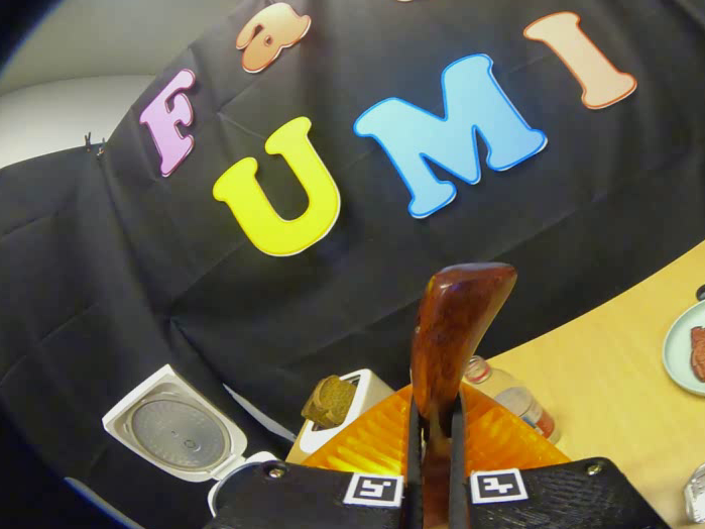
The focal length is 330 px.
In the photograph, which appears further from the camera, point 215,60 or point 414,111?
point 215,60

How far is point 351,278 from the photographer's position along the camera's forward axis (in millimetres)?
790

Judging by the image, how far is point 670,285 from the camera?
0.387 metres

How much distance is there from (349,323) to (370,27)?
84.4 centimetres

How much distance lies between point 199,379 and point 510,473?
1147mm

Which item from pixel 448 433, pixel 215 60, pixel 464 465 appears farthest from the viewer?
pixel 215 60

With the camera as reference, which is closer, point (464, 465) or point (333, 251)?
point (464, 465)

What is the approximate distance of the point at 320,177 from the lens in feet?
2.403

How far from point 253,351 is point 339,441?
0.916 meters

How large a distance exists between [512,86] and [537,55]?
114mm

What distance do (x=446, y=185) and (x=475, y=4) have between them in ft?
1.730

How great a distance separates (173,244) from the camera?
0.901 meters

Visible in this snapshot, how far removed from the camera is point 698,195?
16.11 inches

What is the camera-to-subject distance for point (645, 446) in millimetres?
211

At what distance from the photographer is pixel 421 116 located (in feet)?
2.035

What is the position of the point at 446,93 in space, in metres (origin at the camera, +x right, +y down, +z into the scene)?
(0.180, -0.416, 0.586)

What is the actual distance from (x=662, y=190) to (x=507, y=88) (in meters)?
0.446

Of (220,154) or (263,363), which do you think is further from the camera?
(263,363)

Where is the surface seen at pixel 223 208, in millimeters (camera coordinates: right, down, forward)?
(-359, -162, 826)

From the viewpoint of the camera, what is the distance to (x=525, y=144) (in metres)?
0.563

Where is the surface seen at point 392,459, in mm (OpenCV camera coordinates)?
(8, 69, 84)

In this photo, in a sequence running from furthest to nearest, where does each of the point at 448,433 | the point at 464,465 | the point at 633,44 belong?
the point at 633,44 → the point at 448,433 → the point at 464,465

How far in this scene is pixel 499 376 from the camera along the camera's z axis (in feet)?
1.032
